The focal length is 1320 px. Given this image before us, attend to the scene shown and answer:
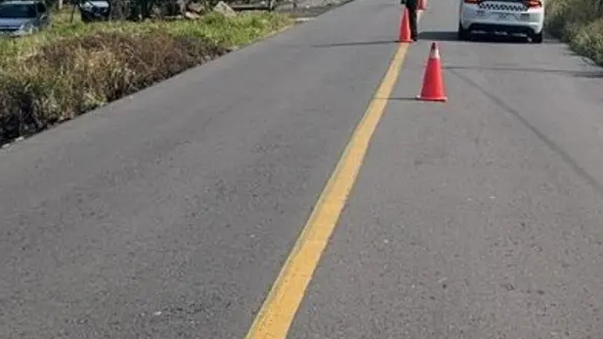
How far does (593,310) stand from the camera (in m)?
7.02

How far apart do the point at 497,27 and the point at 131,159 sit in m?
18.1

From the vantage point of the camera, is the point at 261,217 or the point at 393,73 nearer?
the point at 261,217

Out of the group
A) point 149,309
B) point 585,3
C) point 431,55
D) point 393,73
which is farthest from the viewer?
point 585,3

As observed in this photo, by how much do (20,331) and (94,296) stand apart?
0.73 meters

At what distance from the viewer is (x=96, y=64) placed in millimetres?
18204

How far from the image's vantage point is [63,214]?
9.60 m

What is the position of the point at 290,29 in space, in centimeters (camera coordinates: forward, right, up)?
(3676, -32, 393)

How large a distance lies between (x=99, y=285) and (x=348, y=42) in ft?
72.7

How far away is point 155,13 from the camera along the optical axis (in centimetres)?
4062

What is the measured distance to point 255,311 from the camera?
6.83 m

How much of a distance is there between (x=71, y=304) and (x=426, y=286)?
1983mm

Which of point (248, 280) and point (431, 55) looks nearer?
point (248, 280)

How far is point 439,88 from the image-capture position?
1718 centimetres

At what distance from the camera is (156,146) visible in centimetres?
1315

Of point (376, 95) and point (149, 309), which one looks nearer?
point (149, 309)

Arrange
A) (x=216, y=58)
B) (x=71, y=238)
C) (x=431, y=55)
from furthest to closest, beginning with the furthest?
(x=216, y=58) > (x=431, y=55) > (x=71, y=238)

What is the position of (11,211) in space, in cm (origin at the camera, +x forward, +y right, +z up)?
(976, -215, -31)

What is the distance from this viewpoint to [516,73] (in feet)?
72.1

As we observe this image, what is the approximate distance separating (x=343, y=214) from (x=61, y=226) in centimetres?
200

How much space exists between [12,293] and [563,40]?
26.8 metres

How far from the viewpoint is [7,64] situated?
52.8 ft

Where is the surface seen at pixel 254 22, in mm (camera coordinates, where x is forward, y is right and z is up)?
(36255, -1300, 4070)
